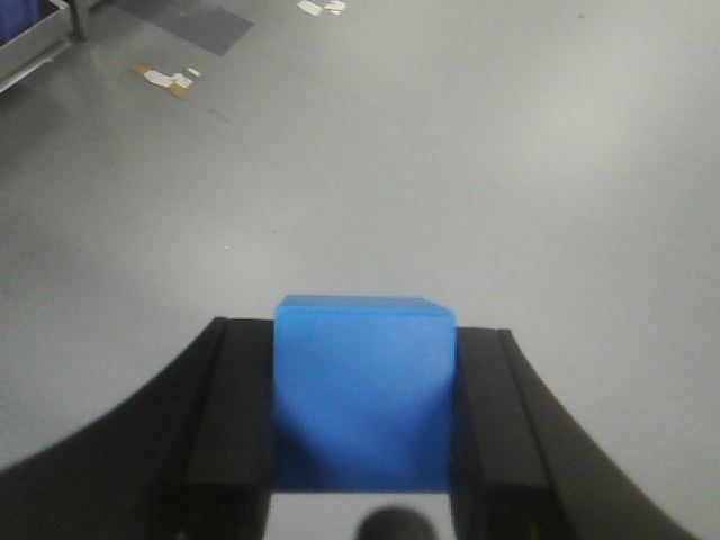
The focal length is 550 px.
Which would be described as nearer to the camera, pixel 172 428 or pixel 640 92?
pixel 172 428

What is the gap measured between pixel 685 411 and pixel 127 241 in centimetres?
119.8

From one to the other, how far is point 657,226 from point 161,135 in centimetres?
119.9

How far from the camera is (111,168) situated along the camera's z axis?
120.7 centimetres

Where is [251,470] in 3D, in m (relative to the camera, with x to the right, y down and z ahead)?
(-0.013, 0.032, 0.079)

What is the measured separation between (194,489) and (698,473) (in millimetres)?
1319

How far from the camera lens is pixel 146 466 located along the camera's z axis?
0.076 metres

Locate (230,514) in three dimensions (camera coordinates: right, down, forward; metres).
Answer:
(-0.015, 0.035, 0.072)

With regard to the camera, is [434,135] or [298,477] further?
[434,135]

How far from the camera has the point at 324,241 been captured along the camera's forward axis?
1.300 metres

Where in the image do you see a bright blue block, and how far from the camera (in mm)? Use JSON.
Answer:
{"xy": [365, 388], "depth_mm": 119}

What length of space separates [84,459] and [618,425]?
127.1 cm

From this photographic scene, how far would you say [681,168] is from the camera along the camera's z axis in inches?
50.86

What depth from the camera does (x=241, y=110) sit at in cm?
152.1

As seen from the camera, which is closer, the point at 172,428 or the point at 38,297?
the point at 172,428

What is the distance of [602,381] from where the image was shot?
1.194m

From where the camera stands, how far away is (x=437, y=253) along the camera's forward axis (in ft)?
4.222

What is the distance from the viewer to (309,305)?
0.114 meters
